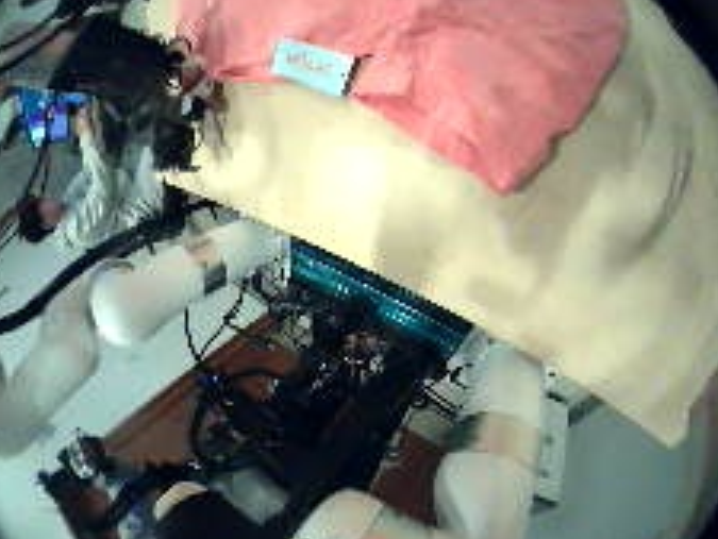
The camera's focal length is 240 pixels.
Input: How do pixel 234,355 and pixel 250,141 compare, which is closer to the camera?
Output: pixel 250,141
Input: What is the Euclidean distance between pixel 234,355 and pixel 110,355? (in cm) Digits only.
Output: 99.1
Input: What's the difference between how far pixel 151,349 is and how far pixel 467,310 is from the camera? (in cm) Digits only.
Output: 102.3
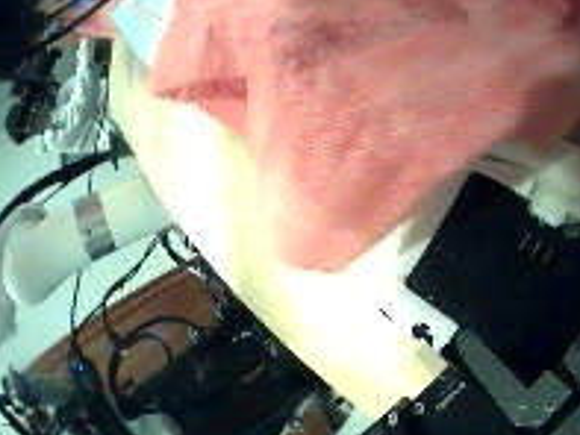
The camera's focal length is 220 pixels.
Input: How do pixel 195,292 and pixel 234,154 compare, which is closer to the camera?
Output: pixel 234,154
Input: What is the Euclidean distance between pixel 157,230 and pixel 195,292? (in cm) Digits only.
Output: 140.7
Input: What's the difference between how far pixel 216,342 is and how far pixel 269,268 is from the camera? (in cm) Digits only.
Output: 12.5
